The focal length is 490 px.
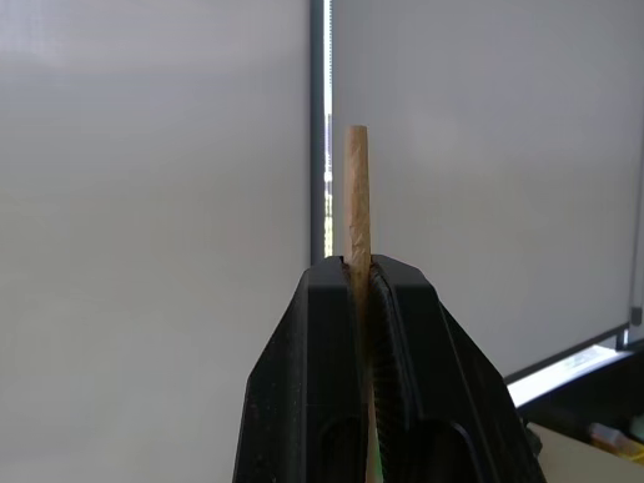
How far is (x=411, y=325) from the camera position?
7.0 centimetres

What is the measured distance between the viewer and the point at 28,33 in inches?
20.28

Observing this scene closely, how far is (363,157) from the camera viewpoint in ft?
0.33

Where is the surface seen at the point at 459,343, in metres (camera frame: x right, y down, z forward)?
(0.019, 0.015, 0.071)

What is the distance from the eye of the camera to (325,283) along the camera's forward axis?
0.08 metres

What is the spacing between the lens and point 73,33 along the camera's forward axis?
1.765 ft

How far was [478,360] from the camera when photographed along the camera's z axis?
6.9 cm

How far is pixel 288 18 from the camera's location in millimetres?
689

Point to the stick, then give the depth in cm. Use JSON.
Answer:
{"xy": [357, 197], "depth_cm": 9.5}

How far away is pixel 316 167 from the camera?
2.451ft

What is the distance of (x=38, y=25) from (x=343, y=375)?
0.61m

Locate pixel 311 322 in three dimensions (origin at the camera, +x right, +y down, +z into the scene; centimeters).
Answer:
(-0.2, 1.1, 6.9)
